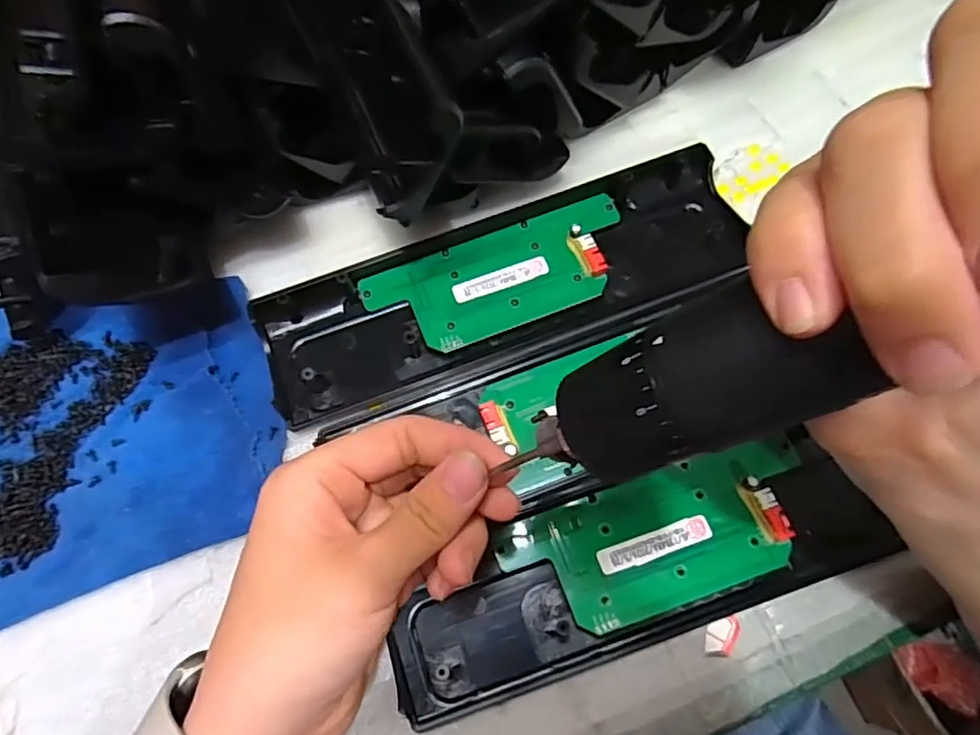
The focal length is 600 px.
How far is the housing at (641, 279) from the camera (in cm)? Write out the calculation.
Edge pixels: (272, 386), (743, 222)
Actual size ≈ 24.9 cm
Apparent size = √((743 − 272)² + (386 − 222)²) = 499 px
Depth = focal length × actual size ÷ apparent size = 600 × 24.9 ÷ 499 = 29.9 cm
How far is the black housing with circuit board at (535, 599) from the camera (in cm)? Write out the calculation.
Edge pixels: (391, 656), (853, 484)
Actual size ≈ 20.8 cm
Apparent size = √((853 − 391)² + (656 − 484)²) = 493 px
Depth = focal length × actual size ÷ apparent size = 600 × 20.8 ÷ 493 = 25.3 cm
